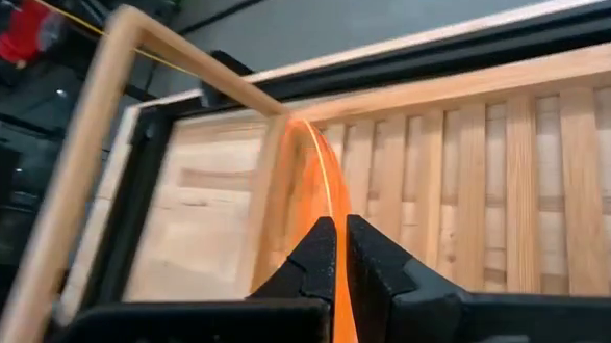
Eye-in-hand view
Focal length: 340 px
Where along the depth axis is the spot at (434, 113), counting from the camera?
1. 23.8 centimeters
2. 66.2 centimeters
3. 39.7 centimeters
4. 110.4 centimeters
1
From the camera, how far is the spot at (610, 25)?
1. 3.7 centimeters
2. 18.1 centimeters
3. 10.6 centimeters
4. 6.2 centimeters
2
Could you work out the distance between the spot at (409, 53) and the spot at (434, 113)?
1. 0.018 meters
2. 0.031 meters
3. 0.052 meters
3
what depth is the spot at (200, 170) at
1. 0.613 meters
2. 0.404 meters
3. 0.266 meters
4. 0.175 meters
2
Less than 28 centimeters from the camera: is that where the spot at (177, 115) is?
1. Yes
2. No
2
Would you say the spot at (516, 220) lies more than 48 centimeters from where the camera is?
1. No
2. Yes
1
